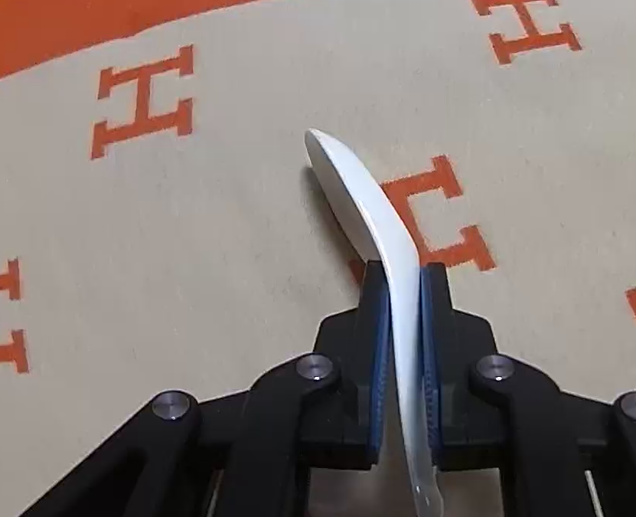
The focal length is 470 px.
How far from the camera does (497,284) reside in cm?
15.1

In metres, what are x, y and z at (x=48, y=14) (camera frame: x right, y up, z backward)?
(-0.153, 0.116, -0.199)

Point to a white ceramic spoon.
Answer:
[359, 194]

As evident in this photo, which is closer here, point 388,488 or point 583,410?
point 583,410

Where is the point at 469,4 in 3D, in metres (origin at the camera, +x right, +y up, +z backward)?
(0.067, 0.115, -0.184)

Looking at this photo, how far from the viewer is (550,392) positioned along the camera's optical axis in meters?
0.073

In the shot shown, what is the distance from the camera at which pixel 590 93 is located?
0.549 ft

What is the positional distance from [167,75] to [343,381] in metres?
0.153

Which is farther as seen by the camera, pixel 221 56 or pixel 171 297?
pixel 221 56

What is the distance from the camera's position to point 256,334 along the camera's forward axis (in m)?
0.153

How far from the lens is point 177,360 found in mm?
152

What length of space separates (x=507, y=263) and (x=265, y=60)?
12.4 cm

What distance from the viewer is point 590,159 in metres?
0.160

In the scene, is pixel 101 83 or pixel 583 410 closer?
pixel 583 410

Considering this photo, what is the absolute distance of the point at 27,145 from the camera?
17.8 centimetres

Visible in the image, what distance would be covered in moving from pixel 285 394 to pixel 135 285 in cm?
9.8

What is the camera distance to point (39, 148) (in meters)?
0.177

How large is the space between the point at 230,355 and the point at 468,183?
0.102 meters
